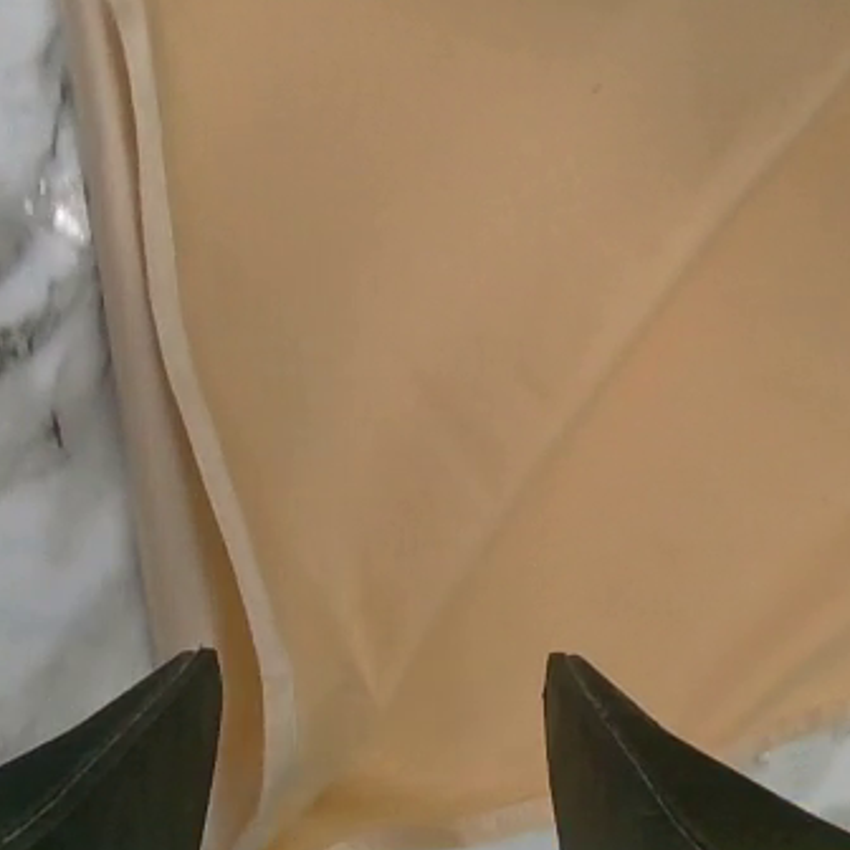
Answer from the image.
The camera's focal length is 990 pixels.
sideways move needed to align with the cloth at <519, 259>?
3.2 centimeters right
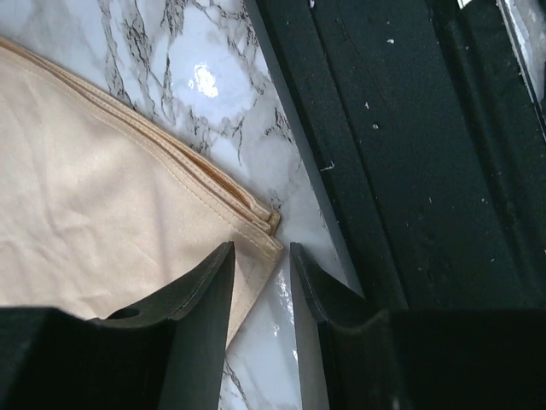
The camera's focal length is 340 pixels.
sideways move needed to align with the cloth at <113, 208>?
9.0 centimeters left
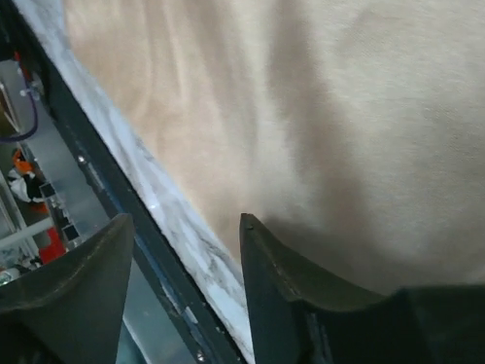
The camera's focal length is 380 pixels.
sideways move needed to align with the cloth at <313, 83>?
3.8 centimeters right
